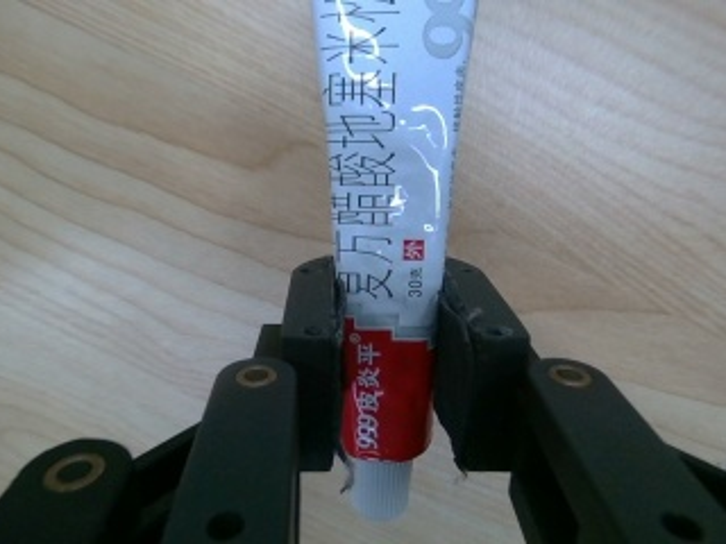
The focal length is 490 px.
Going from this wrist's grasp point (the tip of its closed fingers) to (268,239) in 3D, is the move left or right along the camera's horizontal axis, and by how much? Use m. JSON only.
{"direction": "left", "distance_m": 0.031}

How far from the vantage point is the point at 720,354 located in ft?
0.47

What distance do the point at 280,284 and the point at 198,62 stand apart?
62 mm

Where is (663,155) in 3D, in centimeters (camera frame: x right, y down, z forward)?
(7.6, -3.0, 12.8)

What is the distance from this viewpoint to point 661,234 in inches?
5.25

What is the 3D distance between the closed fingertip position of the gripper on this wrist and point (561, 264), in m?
0.06

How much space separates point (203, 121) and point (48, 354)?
0.288ft

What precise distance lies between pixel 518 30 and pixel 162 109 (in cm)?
9.2

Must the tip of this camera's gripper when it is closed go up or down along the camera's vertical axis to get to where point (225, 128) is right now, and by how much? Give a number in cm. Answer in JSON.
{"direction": "up", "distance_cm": 4.4}

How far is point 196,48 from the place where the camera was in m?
0.12

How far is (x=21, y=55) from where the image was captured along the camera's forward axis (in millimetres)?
123

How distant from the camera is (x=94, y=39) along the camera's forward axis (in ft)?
0.40

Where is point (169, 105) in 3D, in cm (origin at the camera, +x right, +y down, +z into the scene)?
(-5.1, -4.4, 12.6)

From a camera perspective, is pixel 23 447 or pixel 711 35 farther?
pixel 23 447

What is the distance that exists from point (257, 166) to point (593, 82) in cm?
8.7

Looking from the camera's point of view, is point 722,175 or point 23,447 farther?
point 23,447

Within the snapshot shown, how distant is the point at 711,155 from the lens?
0.419 feet

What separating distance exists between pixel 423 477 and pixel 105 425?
10.3 centimetres

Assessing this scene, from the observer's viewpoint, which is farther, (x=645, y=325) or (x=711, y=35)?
(x=645, y=325)

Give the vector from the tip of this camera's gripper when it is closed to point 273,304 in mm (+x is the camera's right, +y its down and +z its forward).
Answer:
(-30, 3, 29)

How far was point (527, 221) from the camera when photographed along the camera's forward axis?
0.437 feet

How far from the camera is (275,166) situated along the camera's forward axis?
13.0 cm

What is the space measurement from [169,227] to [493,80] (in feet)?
0.31

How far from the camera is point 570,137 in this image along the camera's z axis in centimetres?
12.7

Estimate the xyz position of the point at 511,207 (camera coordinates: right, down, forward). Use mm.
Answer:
(39, -17, 132)
